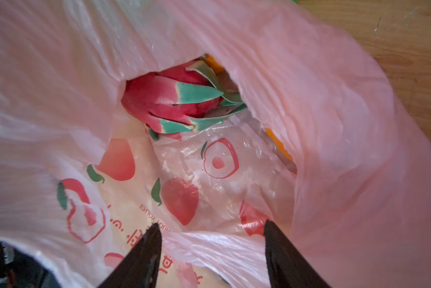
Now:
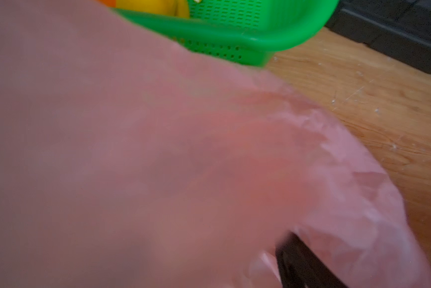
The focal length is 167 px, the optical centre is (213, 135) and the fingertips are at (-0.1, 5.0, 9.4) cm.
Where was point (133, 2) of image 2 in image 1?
out of view
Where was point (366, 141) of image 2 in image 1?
[413, 68]
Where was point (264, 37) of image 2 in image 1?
out of view
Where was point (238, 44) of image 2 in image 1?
out of view
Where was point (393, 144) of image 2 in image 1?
out of view
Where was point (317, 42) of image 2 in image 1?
out of view
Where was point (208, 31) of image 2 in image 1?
out of view
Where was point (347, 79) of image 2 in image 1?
[398, 1]
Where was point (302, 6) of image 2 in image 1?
out of view
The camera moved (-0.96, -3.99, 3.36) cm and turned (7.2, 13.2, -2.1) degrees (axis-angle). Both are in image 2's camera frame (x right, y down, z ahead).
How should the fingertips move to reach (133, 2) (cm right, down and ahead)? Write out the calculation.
Same point in image 1: out of view, so can't triangulate
Estimated depth ≈ 16.4 cm
Right of the camera ≈ -7.8 cm
Down from the camera ≈ -12.3 cm
From the fingertips = (right, down, depth) − fingertips = (-7.8, -12.3, 16.4) − (-0.1, 5.0, 9.4) = (-7.7, -17.3, 7.0) cm
Would the fingertips close on that exact spot? no
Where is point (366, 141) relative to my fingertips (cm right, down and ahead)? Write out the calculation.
Same point in image 1: (413, 68)
Lens distortion: small, but non-square pixels can throw off triangulation
Estimated depth ≈ 19.4 cm
Right of the camera = (x − centre x) × depth / focal length = (366 − 213) × 19.4 / 167 = 17.8 cm
Down from the camera = (y − centre y) × depth / focal length = (141 − 135) × 19.4 / 167 = 0.7 cm
From the fingertips = (right, down, depth) − fingertips = (17.8, 0.7, 19.4) − (-0.1, 5.0, 9.4) = (17.9, -4.3, 10.0) cm
Would the fingertips close on that exact spot? no
